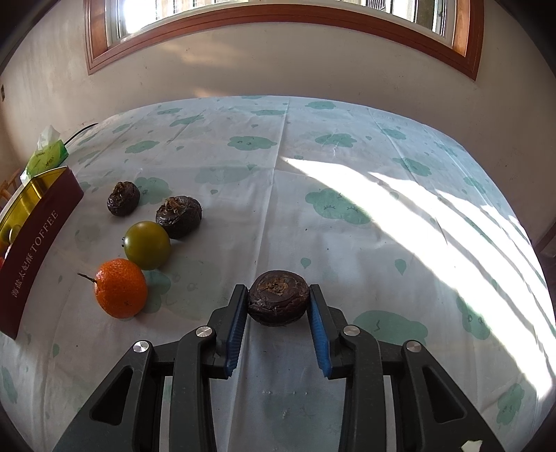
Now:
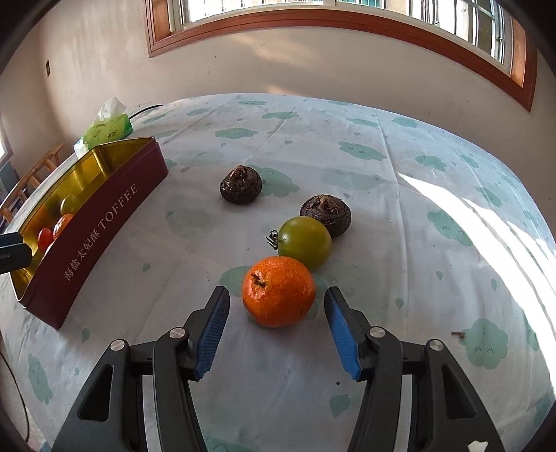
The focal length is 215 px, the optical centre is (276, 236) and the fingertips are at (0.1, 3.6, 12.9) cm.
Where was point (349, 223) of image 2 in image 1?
[199, 219]
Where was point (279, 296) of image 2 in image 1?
[104, 290]
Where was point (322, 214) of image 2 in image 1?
[166, 216]
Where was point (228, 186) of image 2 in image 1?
[111, 202]
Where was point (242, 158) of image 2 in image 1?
[136, 172]
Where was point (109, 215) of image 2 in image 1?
[38, 240]
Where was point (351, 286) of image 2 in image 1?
[193, 281]
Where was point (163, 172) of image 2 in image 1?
[78, 195]
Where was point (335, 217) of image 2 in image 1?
[175, 217]
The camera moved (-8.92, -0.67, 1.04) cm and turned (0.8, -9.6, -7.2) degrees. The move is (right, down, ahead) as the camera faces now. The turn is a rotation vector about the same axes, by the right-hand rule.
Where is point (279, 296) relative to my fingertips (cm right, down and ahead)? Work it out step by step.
In image 1: (104, 290)
Lens distortion: too large to triangulate
Depth: about 9.9 cm
Right of the camera = (x - centre x) * depth / focal length = (279 - 276) * 9.9 / 215 = 0.1 cm
Down from the camera = (y - centre y) * depth / focal length = (296 - 236) * 9.9 / 215 = 2.8 cm
Offset = (right, down, depth) - fingertips = (0.1, 2.8, 9.9) - (0.1, 3.6, 12.9) = (0.0, -0.8, -3.0) cm
Would closing now pinch that exact spot? maybe
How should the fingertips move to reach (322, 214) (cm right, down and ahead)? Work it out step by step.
In image 1: (166, 216)
Lens distortion: too large to triangulate
Depth: about 15.0 cm
Right of the camera = (x - centre x) * depth / focal length = (322 - 276) * 15.0 / 215 = 3.2 cm
Down from the camera = (y - centre y) * depth / focal length = (214 - 236) * 15.0 / 215 = -1.5 cm
Offset = (right, down, depth) - fingertips = (3.2, -1.5, 15.0) - (0.1, 3.6, 12.9) = (3.1, -5.1, 2.1) cm
Would closing now pinch that exact spot? no
